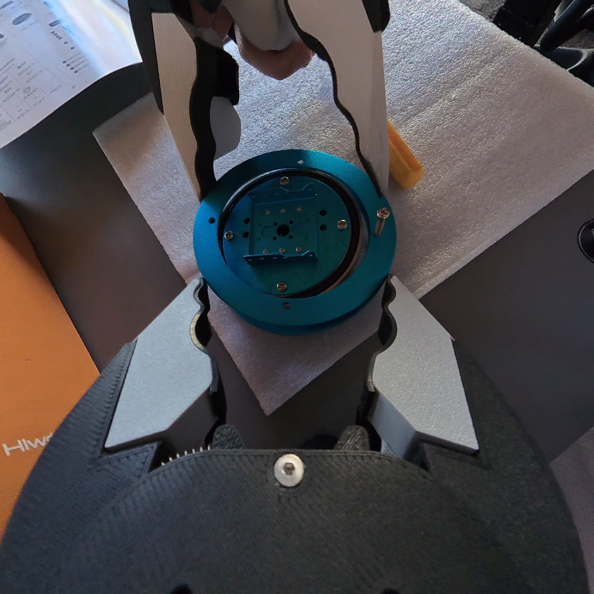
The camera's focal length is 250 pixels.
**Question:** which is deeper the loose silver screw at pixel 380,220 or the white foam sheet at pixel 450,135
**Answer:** The white foam sheet

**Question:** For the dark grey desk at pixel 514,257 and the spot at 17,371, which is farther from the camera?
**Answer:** The dark grey desk at pixel 514,257

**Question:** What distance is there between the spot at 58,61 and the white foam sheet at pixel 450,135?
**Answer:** 0.311 metres

